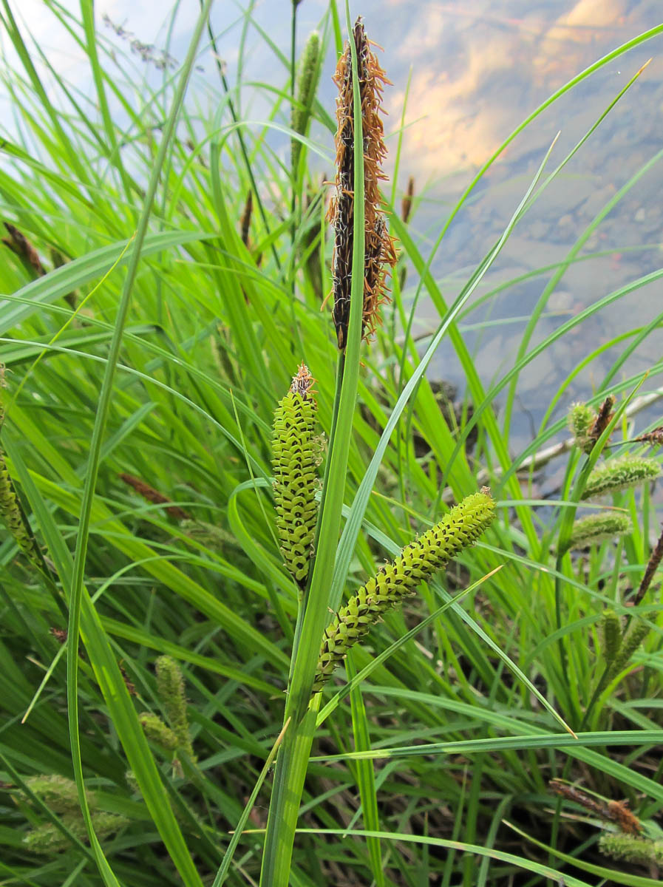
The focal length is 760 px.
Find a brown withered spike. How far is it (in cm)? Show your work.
Position in the image: (155, 497)
Endpoints: (121, 474), (189, 519)
Size in pixels = sqrt((189 - 121)^2 + (519 - 474)^2) = 82 px
Physical size: about 2.3 cm
Depth = focal length * physical size / size in pixels = 760 * 2.3 / 82 = 21.3 cm
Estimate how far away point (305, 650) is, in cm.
10.2
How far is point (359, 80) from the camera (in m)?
0.098
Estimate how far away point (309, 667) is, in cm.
10.2
